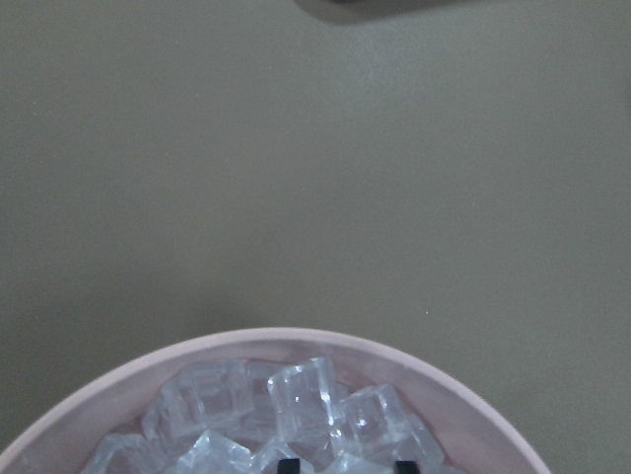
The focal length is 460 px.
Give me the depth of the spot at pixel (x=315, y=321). 23.9 cm
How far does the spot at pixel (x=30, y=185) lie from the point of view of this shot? 23.4 cm
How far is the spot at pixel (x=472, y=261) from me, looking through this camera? 25.4 cm
